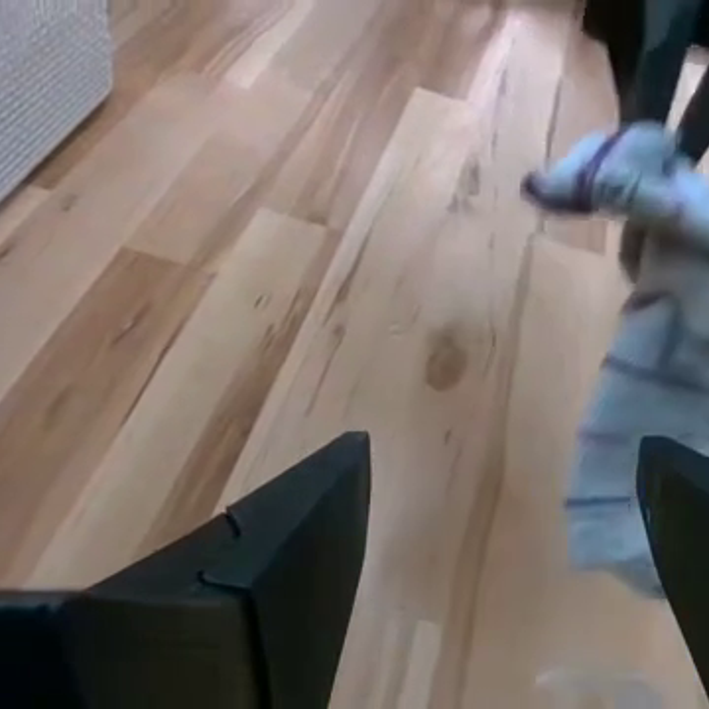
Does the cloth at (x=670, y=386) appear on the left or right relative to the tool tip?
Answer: I'm going with right.
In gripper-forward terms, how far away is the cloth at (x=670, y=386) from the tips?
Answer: 55 mm forward.
